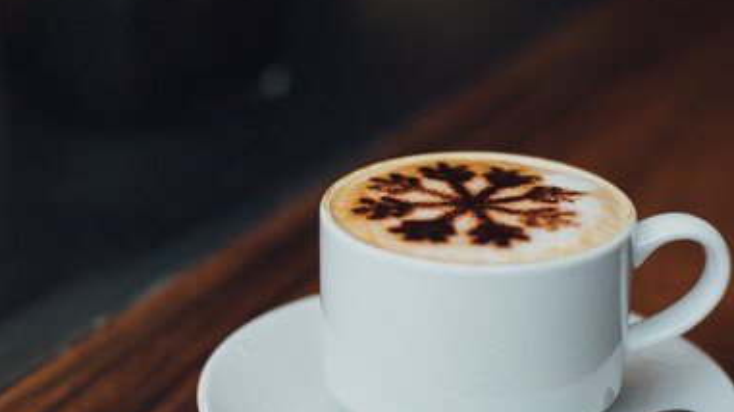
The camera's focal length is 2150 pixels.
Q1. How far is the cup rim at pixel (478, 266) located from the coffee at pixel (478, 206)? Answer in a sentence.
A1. It comes to 4.2 cm.

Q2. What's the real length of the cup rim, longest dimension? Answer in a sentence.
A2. It comes to about 8.6 cm.

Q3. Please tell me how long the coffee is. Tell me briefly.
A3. 8.5 cm.

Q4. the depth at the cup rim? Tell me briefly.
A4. Estimated at 55.7 cm.

